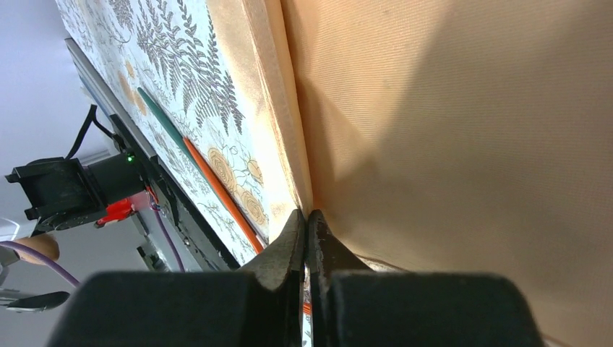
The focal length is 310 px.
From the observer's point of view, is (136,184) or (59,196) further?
(136,184)

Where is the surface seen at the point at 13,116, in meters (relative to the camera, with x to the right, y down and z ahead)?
(-0.554, -0.113, 0.579)

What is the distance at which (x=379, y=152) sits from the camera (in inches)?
4.42

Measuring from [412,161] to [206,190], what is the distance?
23.3 cm

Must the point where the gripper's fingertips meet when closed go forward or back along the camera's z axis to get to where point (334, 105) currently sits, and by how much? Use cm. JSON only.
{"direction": "back", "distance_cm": 3.0}

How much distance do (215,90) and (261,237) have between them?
0.370ft

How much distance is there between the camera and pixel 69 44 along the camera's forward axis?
1.795ft

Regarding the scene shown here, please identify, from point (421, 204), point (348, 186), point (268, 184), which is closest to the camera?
point (421, 204)

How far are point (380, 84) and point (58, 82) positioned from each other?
0.72 meters

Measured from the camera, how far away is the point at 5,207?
0.33 meters

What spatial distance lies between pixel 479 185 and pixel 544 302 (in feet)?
0.13

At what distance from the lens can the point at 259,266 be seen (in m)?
0.08

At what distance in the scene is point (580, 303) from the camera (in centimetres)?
8.3

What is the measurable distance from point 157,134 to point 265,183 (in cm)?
21.2

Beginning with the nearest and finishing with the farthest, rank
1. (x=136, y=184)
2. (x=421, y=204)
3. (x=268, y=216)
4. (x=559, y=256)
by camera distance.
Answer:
(x=559, y=256)
(x=421, y=204)
(x=268, y=216)
(x=136, y=184)

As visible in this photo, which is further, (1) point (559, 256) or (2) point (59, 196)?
(2) point (59, 196)

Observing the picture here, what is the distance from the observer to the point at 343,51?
0.344 ft

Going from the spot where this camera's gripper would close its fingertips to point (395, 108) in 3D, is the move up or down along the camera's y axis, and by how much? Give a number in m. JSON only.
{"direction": "up", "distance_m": 0.040}

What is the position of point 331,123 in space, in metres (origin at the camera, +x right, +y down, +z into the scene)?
(0.009, -0.021, 0.125)

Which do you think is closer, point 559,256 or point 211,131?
point 559,256

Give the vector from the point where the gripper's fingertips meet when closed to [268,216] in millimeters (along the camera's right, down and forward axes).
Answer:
(-27, 8, 63)

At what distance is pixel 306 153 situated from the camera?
0.14 meters

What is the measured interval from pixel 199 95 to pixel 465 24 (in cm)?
18.0

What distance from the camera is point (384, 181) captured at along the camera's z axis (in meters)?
0.12

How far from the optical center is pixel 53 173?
379mm

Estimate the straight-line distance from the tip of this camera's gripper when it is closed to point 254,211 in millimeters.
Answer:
86

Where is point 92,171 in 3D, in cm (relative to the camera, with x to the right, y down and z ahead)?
(-29.0, -0.7, 41.5)
